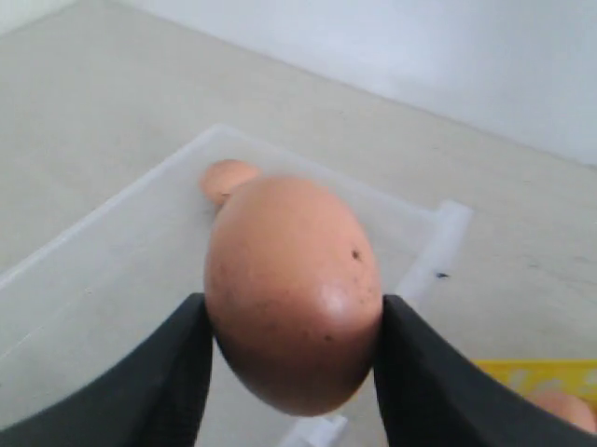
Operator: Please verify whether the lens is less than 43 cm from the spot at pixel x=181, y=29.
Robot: no
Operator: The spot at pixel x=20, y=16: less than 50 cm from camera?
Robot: no
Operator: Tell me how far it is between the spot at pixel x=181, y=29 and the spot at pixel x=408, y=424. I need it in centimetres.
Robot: 74
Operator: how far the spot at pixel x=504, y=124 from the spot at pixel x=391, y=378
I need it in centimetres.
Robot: 44
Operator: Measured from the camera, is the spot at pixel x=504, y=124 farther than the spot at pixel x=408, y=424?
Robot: yes
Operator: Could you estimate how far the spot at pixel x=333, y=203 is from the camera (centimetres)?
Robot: 11
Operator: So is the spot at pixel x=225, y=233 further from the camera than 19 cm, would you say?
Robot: no
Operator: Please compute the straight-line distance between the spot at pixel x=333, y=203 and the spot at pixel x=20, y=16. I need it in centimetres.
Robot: 84
